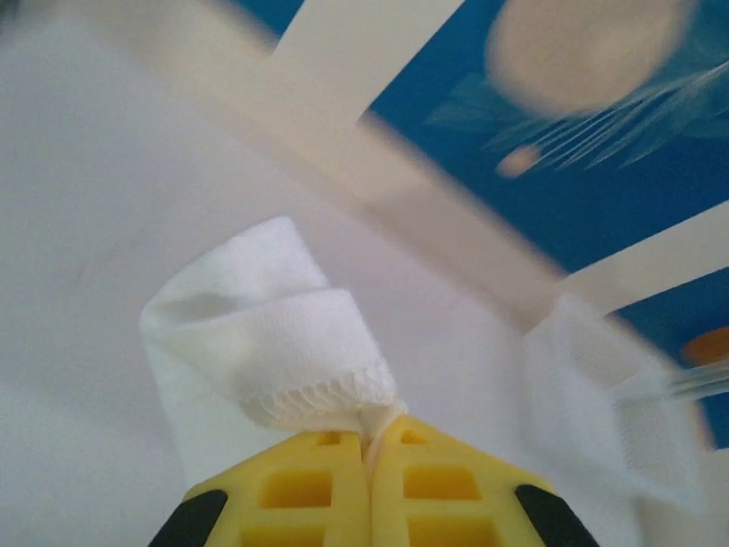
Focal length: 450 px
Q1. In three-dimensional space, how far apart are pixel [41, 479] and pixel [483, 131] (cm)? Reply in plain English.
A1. That's roughly 53.8 centimeters.

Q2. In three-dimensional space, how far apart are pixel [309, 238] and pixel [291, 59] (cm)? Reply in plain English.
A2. That's roughly 21.0 centimeters.

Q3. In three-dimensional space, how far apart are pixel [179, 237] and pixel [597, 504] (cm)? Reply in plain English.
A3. That's roughly 74.0 centimeters.

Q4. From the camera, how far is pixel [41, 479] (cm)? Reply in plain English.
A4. 31.1 centimeters, roughly.

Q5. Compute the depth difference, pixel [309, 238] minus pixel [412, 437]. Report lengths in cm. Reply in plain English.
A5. 49.1 centimeters farther.

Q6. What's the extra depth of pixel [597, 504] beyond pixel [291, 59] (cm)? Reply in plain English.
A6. About 20.1 centimeters.

